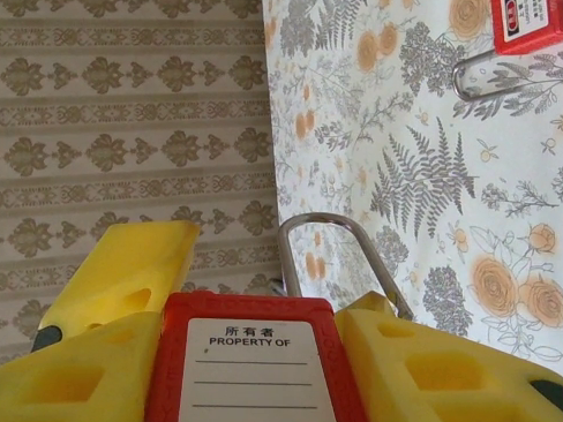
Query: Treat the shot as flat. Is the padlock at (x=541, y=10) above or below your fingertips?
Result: above
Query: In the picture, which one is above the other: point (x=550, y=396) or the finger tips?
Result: the finger tips
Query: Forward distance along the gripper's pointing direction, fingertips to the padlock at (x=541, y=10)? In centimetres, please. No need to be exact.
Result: 18
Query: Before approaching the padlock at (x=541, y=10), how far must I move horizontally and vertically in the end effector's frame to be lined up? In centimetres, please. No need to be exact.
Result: right 15, up 4
